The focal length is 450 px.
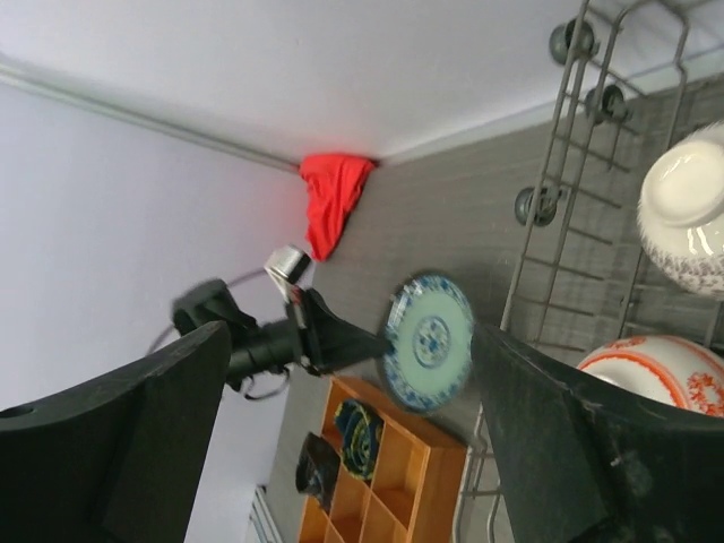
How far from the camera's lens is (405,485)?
520mm

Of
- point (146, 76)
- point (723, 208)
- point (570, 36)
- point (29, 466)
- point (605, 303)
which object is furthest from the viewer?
point (146, 76)

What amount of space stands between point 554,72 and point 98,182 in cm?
78.6

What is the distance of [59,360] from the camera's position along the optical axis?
823 millimetres

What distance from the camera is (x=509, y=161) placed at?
1.570 ft

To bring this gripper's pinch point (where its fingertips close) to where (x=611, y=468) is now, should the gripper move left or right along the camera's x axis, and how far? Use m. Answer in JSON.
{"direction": "right", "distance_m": 0.042}

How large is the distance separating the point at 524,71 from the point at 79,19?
0.509m

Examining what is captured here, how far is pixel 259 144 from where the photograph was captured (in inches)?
34.82

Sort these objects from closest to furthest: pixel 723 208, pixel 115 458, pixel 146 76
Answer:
1. pixel 115 458
2. pixel 723 208
3. pixel 146 76

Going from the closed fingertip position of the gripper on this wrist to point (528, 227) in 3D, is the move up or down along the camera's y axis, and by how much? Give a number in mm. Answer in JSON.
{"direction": "up", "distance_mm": 51}

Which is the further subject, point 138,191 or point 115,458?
point 138,191

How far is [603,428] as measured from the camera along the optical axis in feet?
0.231

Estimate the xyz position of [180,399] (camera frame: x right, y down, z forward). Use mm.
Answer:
(-43, 30, 108)

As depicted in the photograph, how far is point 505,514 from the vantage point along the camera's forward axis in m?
0.393

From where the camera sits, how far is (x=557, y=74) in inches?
15.92

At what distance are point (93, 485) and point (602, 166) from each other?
0.413m

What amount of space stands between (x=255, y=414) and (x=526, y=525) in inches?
37.78

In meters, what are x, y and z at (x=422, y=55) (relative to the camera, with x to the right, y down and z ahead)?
(0.065, -0.215, 0.431)

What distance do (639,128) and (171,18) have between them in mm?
466

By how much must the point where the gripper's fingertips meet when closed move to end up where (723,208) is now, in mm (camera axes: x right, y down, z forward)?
(193, -53, 79)

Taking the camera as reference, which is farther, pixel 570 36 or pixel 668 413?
pixel 570 36

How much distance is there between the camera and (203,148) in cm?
89.5

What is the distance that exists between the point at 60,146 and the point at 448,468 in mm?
835

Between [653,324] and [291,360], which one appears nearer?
[653,324]

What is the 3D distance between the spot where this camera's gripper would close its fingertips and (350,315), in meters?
0.612

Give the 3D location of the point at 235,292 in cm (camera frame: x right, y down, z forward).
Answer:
(-25.6, 3.4, 94.8)

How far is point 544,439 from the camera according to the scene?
0.092 metres
